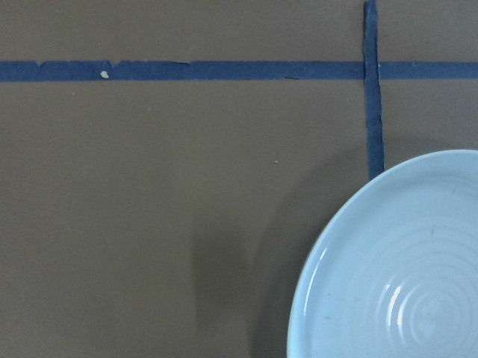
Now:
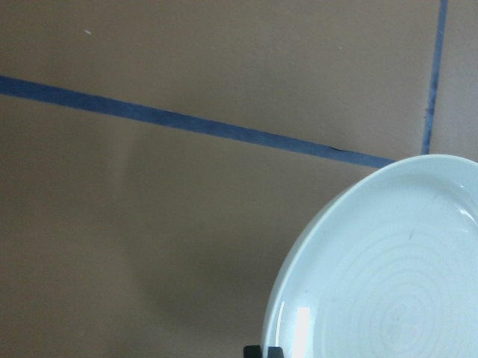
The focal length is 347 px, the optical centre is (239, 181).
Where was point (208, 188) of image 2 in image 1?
out of view
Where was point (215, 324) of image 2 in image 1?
out of view
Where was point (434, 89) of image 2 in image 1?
out of view
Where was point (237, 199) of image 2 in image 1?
out of view
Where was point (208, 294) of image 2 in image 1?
out of view
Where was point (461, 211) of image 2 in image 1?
out of view
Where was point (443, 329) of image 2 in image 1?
out of view
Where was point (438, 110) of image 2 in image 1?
out of view
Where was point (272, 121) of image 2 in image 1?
out of view
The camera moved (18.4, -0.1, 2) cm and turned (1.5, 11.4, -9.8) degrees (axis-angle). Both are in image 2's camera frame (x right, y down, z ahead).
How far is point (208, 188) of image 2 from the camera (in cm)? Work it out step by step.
Match in image 1: out of view, so can't triangulate
Depth by eye ≈ 23.4 cm
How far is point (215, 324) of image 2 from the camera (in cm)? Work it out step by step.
Match in image 1: out of view, so can't triangulate
Depth by eye ≈ 23.8 cm
